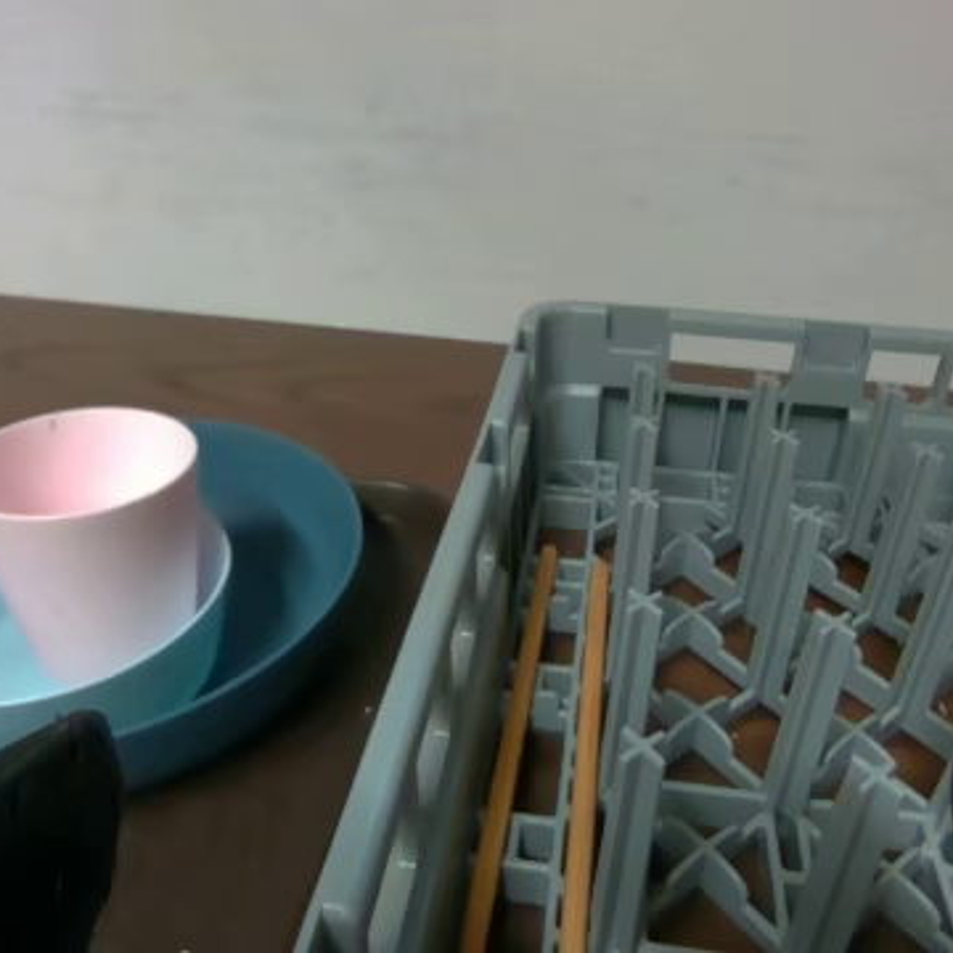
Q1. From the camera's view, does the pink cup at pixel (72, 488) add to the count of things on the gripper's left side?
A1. Yes

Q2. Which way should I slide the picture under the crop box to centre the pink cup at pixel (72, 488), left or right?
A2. Right

